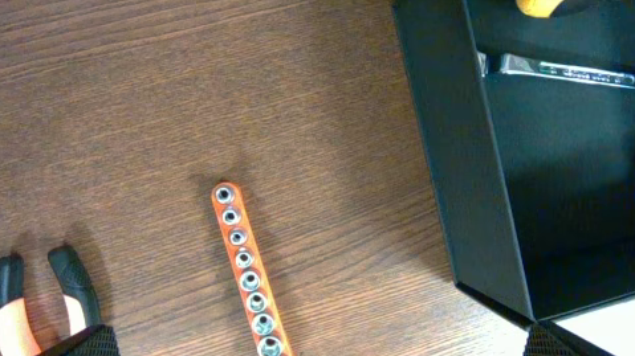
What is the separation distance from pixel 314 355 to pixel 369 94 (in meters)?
0.164

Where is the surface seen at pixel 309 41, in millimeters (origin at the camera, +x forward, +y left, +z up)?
(263, 5, 82)

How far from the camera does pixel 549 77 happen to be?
26.3 cm

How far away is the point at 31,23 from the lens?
253 millimetres

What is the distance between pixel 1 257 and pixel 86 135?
86 millimetres

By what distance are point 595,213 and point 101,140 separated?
31.0 cm

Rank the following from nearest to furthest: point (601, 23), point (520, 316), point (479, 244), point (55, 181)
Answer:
1. point (520, 316)
2. point (479, 244)
3. point (55, 181)
4. point (601, 23)

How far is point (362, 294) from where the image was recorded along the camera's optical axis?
26.4cm

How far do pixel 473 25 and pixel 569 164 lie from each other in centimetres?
10.7

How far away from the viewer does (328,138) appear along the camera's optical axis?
26.3 centimetres

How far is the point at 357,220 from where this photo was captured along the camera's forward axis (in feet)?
0.865

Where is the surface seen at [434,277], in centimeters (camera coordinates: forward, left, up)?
(26.7, -7.3, -6.2)

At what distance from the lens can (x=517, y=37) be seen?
0.269 meters

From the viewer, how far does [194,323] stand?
257 millimetres

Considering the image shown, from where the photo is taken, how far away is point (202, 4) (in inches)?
10.20

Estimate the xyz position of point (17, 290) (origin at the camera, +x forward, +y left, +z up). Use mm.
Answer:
(243, 170, -64)

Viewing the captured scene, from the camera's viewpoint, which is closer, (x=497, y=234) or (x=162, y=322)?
(x=497, y=234)

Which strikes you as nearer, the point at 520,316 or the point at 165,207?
the point at 520,316

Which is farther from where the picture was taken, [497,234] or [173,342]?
[173,342]

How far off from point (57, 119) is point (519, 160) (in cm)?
28.0

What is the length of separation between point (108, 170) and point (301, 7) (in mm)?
150

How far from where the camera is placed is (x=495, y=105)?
26.9cm

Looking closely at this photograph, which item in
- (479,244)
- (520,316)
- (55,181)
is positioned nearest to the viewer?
(520,316)
